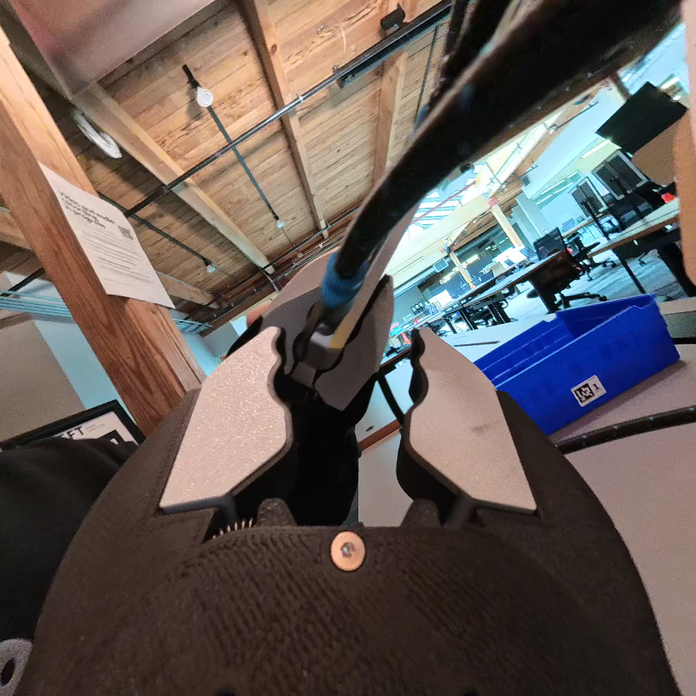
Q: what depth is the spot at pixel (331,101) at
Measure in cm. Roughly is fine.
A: The camera is 315 centimeters from the spot at pixel (331,101).
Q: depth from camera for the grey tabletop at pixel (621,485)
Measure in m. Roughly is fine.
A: The camera is 0.29 meters from the grey tabletop at pixel (621,485).
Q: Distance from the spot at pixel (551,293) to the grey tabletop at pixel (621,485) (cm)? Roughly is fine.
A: Estimated: 368 centimeters.
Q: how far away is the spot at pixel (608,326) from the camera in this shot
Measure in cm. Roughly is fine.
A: 41 centimeters.
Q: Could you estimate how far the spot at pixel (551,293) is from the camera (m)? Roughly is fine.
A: Estimated at 3.28 meters.
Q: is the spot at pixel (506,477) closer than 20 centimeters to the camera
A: Yes.
